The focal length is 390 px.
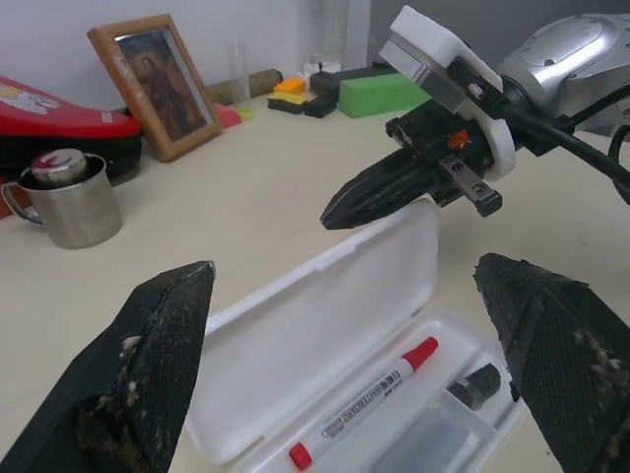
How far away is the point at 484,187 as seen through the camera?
220 millimetres

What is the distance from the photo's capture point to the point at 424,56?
187mm

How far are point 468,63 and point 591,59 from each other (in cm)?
9.2

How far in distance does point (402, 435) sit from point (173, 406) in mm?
220

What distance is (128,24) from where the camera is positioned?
564 mm

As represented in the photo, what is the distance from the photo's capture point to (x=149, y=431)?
0.063m

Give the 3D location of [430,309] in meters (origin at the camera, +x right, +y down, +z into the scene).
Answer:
(0.099, 0.063, 0.340)

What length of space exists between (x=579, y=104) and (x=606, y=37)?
3.8cm

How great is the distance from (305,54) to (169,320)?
981 millimetres

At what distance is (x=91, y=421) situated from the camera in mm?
55

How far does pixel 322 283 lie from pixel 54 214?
0.315m

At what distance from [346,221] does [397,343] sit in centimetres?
11.9

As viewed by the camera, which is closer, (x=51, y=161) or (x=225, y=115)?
(x=51, y=161)

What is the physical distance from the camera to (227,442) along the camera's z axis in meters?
0.236

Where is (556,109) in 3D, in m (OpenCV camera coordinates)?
(0.148, -0.079, 0.239)

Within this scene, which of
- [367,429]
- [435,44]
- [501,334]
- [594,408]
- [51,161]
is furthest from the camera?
[51,161]

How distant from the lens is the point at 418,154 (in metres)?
0.244

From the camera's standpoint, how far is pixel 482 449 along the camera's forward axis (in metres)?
0.244

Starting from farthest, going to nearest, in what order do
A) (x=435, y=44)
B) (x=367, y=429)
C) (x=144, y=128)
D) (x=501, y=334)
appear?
1. (x=144, y=128)
2. (x=367, y=429)
3. (x=435, y=44)
4. (x=501, y=334)

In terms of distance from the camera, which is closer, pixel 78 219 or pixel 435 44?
pixel 435 44

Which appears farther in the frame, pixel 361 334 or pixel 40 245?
pixel 40 245

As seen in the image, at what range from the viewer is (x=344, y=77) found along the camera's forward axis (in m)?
0.798

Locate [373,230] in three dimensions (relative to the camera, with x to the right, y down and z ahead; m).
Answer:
(0.036, -0.005, 0.246)
